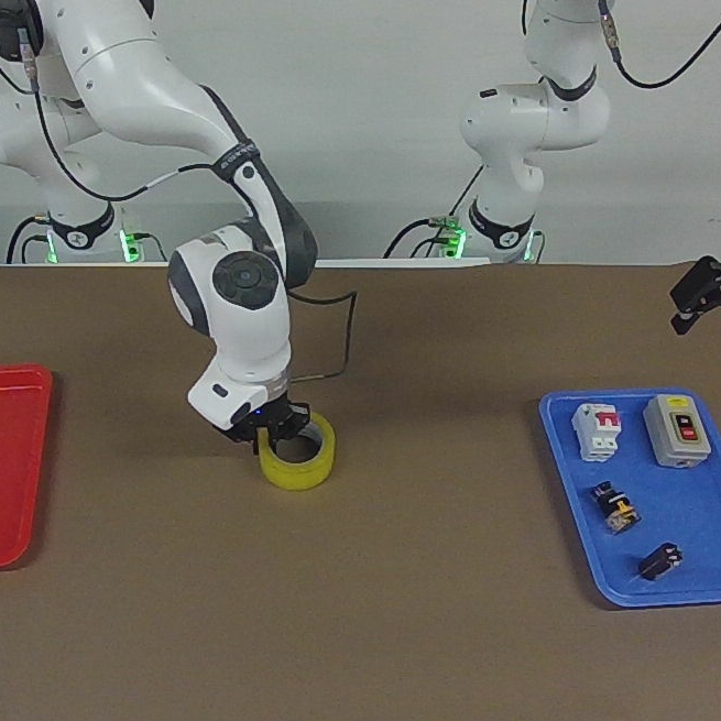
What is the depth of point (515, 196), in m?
1.234
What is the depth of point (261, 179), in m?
0.790
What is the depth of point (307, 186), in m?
1.861
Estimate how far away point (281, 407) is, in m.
0.861
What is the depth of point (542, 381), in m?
1.097
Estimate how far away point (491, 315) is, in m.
1.178
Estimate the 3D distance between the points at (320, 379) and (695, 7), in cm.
126.0
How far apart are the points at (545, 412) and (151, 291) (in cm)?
69.7
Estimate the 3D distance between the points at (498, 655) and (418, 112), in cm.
133.7
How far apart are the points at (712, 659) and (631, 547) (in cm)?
16.0
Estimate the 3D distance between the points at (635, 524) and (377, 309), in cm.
53.2
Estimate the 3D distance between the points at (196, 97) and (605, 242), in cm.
169.0
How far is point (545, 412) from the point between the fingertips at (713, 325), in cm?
30.4
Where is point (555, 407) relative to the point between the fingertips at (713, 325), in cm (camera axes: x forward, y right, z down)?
27.9, -7.1, 9.7
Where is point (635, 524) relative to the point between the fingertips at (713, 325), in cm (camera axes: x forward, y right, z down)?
17.8, 0.1, 25.7
